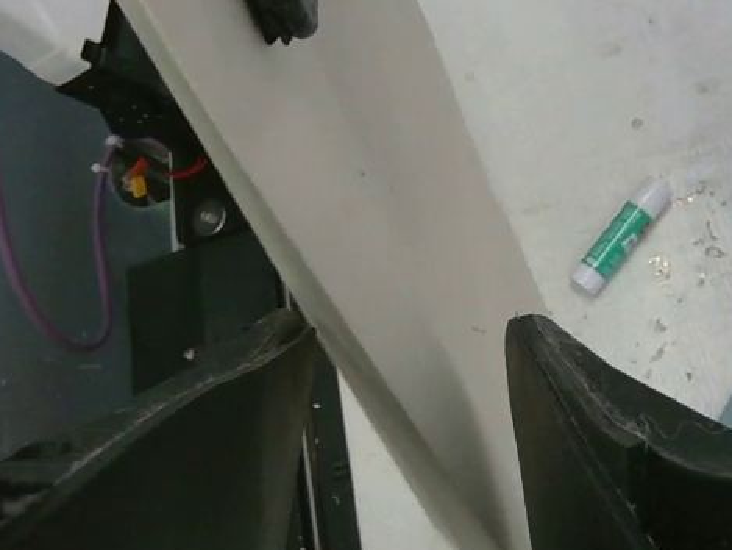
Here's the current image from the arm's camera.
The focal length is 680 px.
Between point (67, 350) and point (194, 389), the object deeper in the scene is point (67, 350).
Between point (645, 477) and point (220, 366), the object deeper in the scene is point (220, 366).
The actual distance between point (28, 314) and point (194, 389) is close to 57.8 centimeters.
